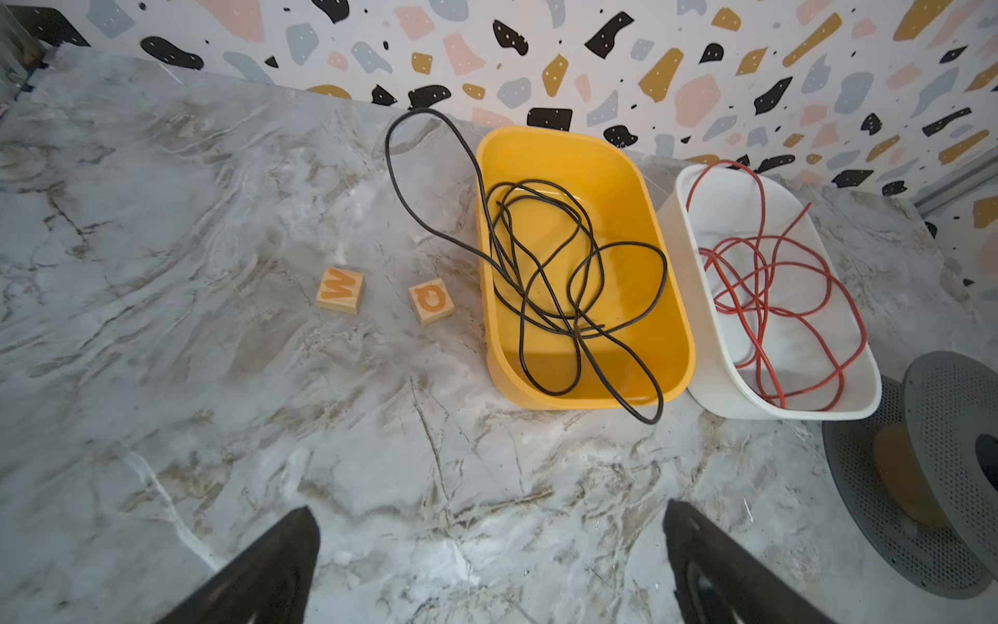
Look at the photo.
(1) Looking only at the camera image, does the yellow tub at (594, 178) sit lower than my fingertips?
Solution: No.
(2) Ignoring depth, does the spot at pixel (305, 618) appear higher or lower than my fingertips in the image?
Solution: Lower.
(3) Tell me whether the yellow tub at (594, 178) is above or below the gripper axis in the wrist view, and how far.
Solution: Up: 0.055 m.
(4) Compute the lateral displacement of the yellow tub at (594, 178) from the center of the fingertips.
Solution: Right: 0.111 m.
